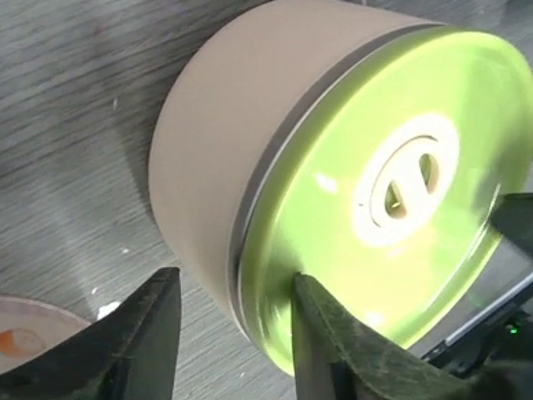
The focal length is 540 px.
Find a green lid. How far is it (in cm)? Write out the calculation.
Pixel: (384, 184)
Edge pixels: (275, 362), (499, 39)
Apparent span = sqrt((499 - 275)^2 + (362 - 39)^2) = 393 px
Physical span ≈ 10.9 cm
Distance = focal length * physical span / apparent span = 540 * 10.9 / 393 = 15.0 cm
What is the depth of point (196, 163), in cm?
15.2
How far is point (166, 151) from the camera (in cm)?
16.8
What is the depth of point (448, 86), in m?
0.144
